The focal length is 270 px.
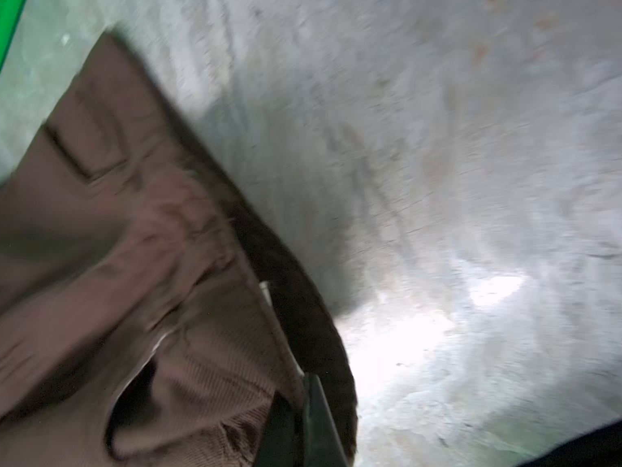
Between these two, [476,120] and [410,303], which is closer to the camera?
[476,120]

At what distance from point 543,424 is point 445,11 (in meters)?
0.230

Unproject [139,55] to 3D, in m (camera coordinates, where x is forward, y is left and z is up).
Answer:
(0.208, 0.135, 0.131)

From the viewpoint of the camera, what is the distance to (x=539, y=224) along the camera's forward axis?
0.156 metres

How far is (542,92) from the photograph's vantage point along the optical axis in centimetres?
14.7

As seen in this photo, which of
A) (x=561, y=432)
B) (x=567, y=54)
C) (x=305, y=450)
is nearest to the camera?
(x=305, y=450)

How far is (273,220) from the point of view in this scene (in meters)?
0.197

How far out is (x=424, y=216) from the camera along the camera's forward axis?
0.560 feet

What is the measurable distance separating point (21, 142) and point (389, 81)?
349 mm

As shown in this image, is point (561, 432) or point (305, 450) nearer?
point (305, 450)

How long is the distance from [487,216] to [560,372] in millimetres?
93

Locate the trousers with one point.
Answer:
(107, 268)

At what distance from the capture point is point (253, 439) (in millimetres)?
148

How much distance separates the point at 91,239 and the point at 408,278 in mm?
242

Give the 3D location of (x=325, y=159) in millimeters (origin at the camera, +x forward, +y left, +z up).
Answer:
(181, -9, 46)

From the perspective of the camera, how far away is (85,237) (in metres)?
0.212

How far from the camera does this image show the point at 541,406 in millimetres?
169

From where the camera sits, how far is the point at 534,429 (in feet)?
0.563
